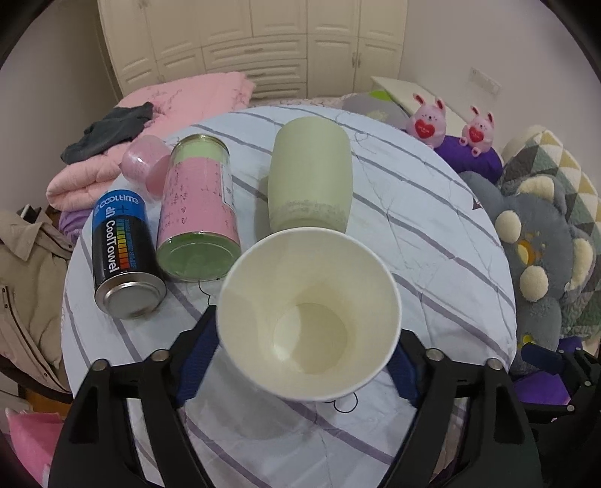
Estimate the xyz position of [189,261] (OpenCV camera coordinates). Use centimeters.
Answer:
(-7.7, 1.0, 15.5)

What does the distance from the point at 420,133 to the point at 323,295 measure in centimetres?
57.9

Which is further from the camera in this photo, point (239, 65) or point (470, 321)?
point (239, 65)

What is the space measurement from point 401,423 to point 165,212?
0.763ft

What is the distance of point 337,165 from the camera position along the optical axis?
0.577 feet

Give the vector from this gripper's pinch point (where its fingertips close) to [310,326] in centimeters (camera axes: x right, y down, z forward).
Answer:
(0.9, 1.2, 0.2)

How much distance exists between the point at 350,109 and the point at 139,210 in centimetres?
114.2

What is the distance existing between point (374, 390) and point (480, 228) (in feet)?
0.70

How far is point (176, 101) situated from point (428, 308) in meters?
1.17

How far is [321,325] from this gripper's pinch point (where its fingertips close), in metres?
0.02

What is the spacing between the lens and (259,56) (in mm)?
1273

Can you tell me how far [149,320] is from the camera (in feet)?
0.53

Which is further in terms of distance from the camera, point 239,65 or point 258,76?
point 258,76

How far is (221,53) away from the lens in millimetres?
1205

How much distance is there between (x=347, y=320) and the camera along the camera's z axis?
12.6 cm

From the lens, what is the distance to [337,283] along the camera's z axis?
0.12 m

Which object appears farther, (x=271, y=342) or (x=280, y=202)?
(x=280, y=202)

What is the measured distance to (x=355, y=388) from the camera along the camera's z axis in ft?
0.22

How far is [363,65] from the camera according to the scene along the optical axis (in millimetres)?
1370

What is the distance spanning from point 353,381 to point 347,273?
52 mm

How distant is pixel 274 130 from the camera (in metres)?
0.31

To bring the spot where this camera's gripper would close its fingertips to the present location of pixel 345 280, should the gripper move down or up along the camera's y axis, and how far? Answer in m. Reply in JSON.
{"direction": "up", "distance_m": 0.018}

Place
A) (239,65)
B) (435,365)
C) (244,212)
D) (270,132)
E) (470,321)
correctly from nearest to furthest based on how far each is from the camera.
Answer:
1. (435,365)
2. (470,321)
3. (244,212)
4. (270,132)
5. (239,65)

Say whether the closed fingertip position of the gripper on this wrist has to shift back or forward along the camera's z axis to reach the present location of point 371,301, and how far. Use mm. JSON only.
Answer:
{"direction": "back", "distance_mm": 28}

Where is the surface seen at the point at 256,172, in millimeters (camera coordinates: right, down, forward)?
(-44, -85, 254)

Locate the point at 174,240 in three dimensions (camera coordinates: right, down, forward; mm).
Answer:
(-79, -4, 137)

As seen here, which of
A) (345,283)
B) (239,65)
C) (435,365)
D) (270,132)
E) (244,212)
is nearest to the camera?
(435,365)
